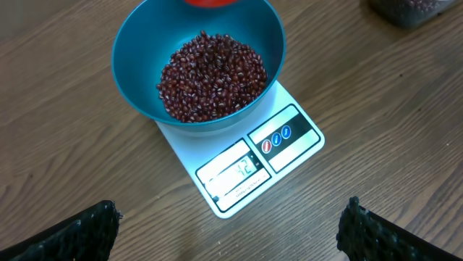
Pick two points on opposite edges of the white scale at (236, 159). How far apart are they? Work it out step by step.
True span ≈ 15.2 cm
Edge pixels: (188, 173), (296, 102)
Span in pixels = √((296 − 188)² + (173 − 102)²) = 129 px
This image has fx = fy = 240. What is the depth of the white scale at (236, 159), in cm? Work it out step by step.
Distance = focal length × true span / span in pixels = 240 × 15.2 / 129 = 28.3 cm
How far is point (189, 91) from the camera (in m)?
0.262
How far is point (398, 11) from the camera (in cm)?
31.1
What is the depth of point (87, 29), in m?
0.380
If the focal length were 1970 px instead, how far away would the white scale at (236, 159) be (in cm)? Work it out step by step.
Distance = focal length × true span / span in pixels = 1970 × 15.2 / 129 = 232.1 cm
